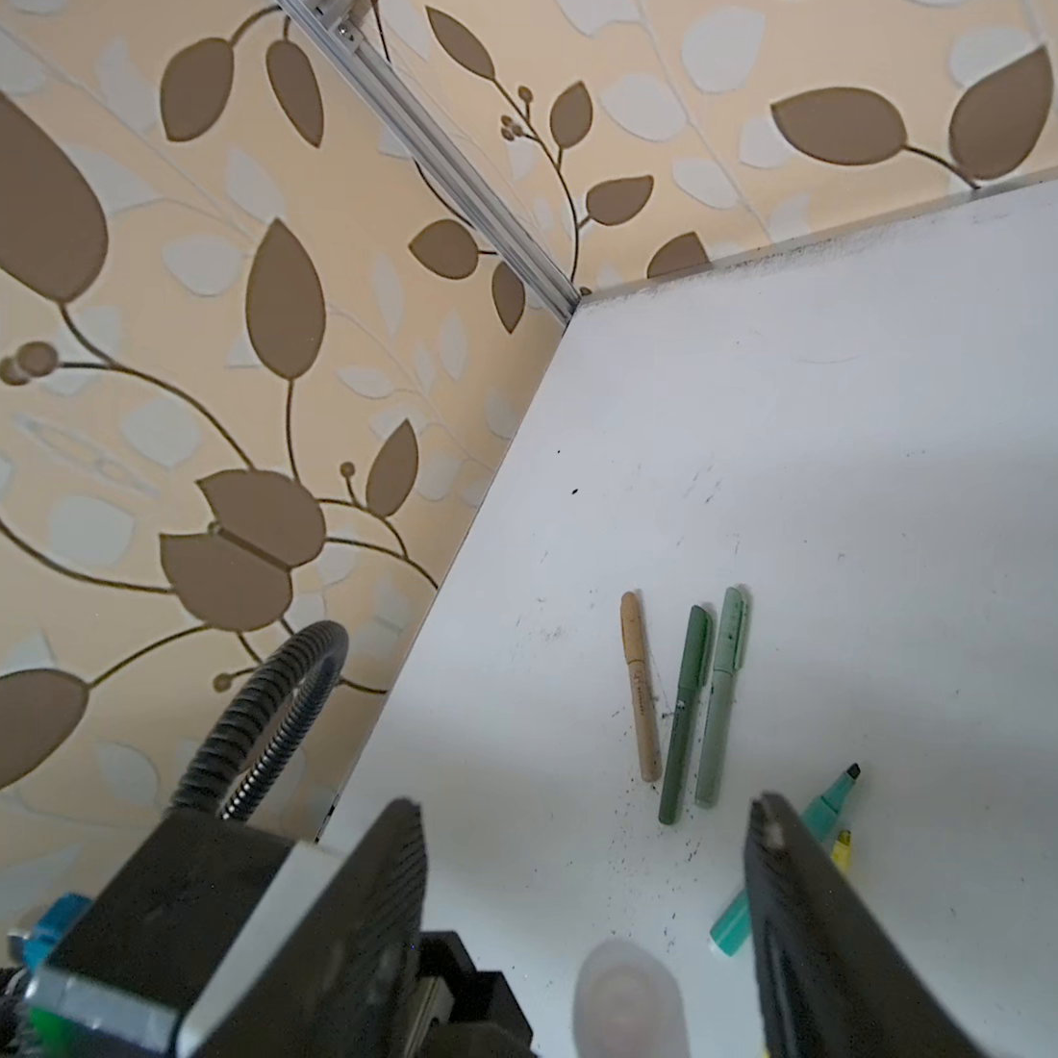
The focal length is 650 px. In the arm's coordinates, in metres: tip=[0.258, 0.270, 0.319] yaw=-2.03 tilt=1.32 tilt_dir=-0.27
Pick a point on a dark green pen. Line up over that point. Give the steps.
Dark green pen: at (698, 615)
Going straight down, the gripper lands at: (1031, 1041)
Offset right in the picture ≈ -0.112 m
Offset up in the picture ≈ 0.231 m
Picture right, in the arm's axes = (cos(yaw), sin(yaw)) = (cos(-2.03), sin(-2.03)) = (-0.443, -0.896)
Picture up, in the arm's axes = (-sin(yaw), cos(yaw)) = (0.896, -0.443)
Move = offset right · picture right + offset up · picture up = -0.112 · (-0.443, -0.896) + 0.231 · (0.896, -0.443) = (0.257, -0.002) m
Target = tip + move = (0.258, 0.270) + (0.257, -0.002) = (0.515, 0.268) m
Length of the move = √(0.257² + (-0.002)²) = 0.257 m
Already lined up (within 0.02 m)? 0.257 ≥ 0.02, so no
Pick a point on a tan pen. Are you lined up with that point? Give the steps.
Tan pen: at (628, 603)
Going straight down, the gripper lands at: (1031, 1041)
Offset right in the picture ≈ -0.173 m
Offset up in the picture ≈ 0.266 m
Picture right, in the arm's axes = (cos(yaw), sin(yaw)) = (cos(-2.03), sin(-2.03)) = (-0.443, -0.896)
Picture up, in the arm's axes = (-sin(yaw), cos(yaw)) = (0.896, -0.443)
Move = offset right · picture right + offset up · picture up = -0.173 · (-0.443, -0.896) + 0.266 · (0.896, -0.443) = (0.315, 0.037) m
Target = tip + move = (0.258, 0.270) + (0.315, 0.037) = (0.573, 0.307) m
Length of the move = √(0.315² + 0.037²) = 0.317 m
Lined up (within 0.02 m)? 0.317 ≥ 0.02, so no
